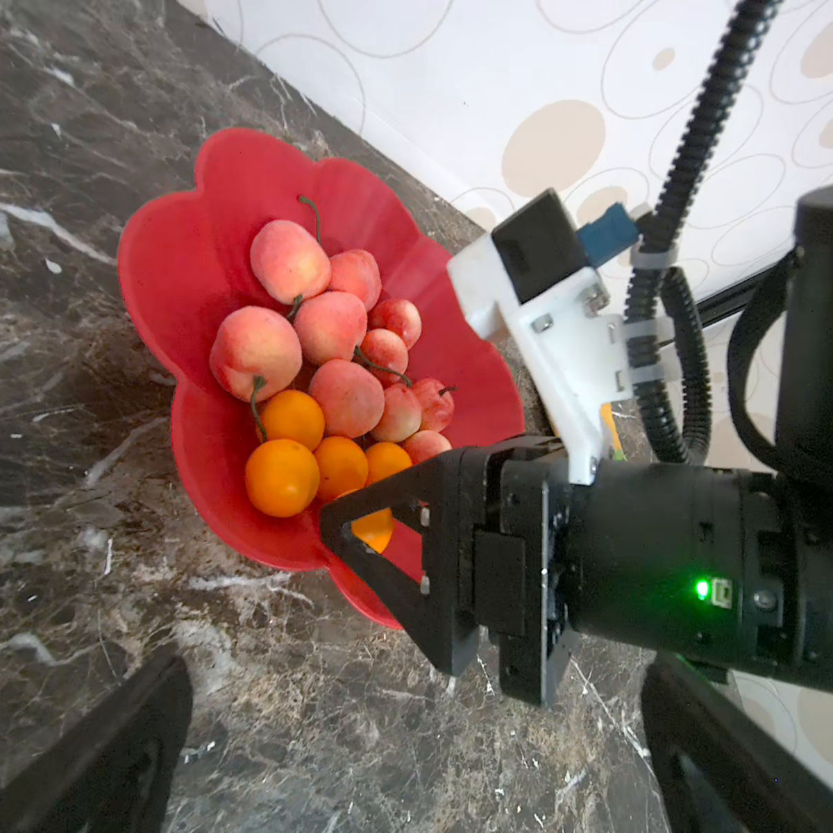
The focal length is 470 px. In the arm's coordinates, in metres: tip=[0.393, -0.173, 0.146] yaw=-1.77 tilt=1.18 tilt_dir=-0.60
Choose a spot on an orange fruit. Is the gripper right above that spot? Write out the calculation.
Orange fruit: at (279, 466)
Spot straight below the gripper: (173, 699)
Offset right in the picture ≈ 0.008 m
Offset up in the picture ≈ 0.080 m
Picture right, in the arm's axes = (cos(yaw), sin(yaw)) = (cos(-1.77), sin(-1.77)) = (-0.198, -0.980)
Picture up, in the arm's axes = (-sin(yaw), cos(yaw)) = (0.980, -0.198)
Move = offset right · picture right + offset up · picture up = 0.008 · (-0.198, -0.980) + 0.080 · (0.980, -0.198) = (0.077, -0.024) m
Target = tip + move = (0.393, -0.173) + (0.077, -0.024) = (0.470, -0.197) m
Distance to move = √(0.077² + (-0.024)²) = 0.081 m
Lined up (within 0.02 m)? 0.081 ≥ 0.02, so no
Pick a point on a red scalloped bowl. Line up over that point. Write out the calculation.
Red scalloped bowl: at (187, 279)
Spot straight below the gripper: (173, 699)
Offset right in the picture ≈ -0.046 m (measured parallel to the ground, though from here the point appears right of the landing spot)
Offset up in the picture ≈ 0.150 m
Picture right, in the arm's axes = (cos(yaw), sin(yaw)) = (cos(-1.77), sin(-1.77)) = (-0.198, -0.980)
Picture up, in the arm's axes = (-sin(yaw), cos(yaw)) = (0.980, -0.198)
Move = offset right · picture right + offset up · picture up = -0.046 · (-0.198, -0.980) + 0.150 · (0.980, -0.198) = (0.156, 0.015) m
Target = tip + move = (0.393, -0.173) + (0.156, 0.015) = (0.549, -0.158) m
Distance to move = √(0.156² + 0.015²) = 0.157 m
Already lined up (within 0.02 m)? 0.157 ≥ 0.02, so no
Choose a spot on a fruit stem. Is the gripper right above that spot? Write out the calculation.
Fruit stem: at (261, 380)
Spot straight below the gripper: (173, 699)
Offset right in the picture ≈ -0.005 m (measured parallel to the ground, though from here the point appears right of the landing spot)
Offset up in the picture ≈ 0.119 m
Picture right, in the arm's axes = (cos(yaw), sin(yaw)) = (cos(-1.77), sin(-1.77)) = (-0.198, -0.980)
Picture up, in the arm's axes = (-sin(yaw), cos(yaw)) = (0.980, -0.198)
Move = offset right · picture right + offset up · picture up = -0.005 · (-0.198, -0.980) + 0.119 · (0.980, -0.198) = (0.118, -0.019) m
Target = tip + move = (0.393, -0.173) + (0.118, -0.019) = (0.511, -0.192) m
Distance to move = √(0.118² + (-0.019)²) = 0.120 m
Lined up (within 0.02 m)? 0.120 ≥ 0.02, so no
